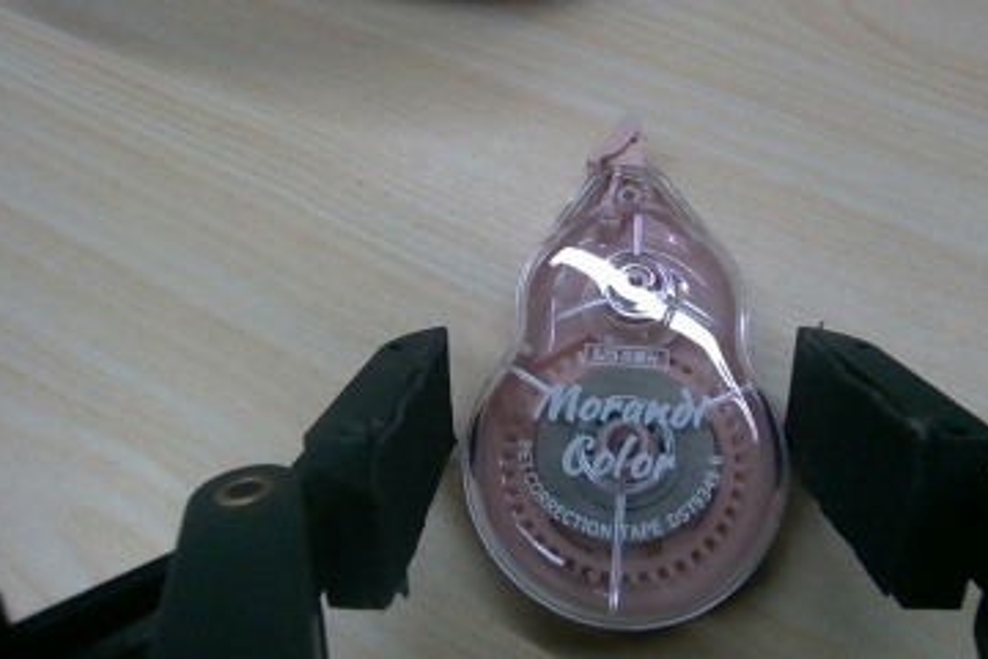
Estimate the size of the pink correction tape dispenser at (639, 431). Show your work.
True size ≈ 6.2 cm
Edge pixels: (575, 620), (707, 232)
Size in pixels = √((707 - 575)² + (620 - 232)²) = 410 px
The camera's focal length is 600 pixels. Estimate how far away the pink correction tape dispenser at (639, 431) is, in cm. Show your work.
Depth = focal length × true size / size in pixels = 600 × 6.2 / 410 = 9.1 cm
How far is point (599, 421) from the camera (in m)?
0.08
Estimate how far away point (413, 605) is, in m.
0.10
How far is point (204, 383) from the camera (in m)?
0.12
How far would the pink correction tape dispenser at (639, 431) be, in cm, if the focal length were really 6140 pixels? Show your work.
Depth = focal length × true size / size in pixels = 6140 × 6.2 / 410 = 92.8 cm
